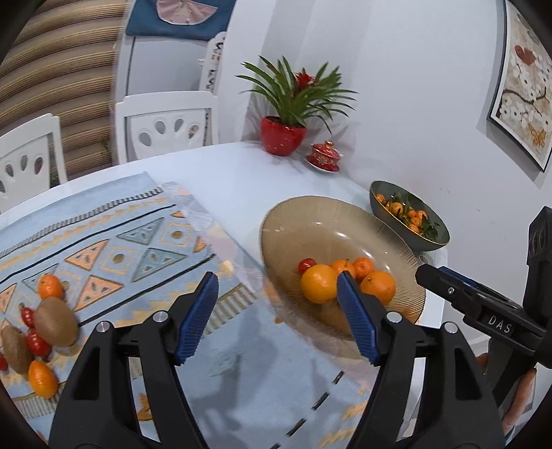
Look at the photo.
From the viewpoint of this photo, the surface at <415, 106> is 18.3 inches away.
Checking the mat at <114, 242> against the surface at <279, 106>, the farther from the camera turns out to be the surface at <279, 106>.
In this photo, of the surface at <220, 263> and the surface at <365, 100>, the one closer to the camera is the surface at <220, 263>.
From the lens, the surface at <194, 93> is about 22.7 inches away.
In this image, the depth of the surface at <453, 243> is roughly 20.1 inches.
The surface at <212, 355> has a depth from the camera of 7.2 inches.
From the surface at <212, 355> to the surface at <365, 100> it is 29.2 inches.
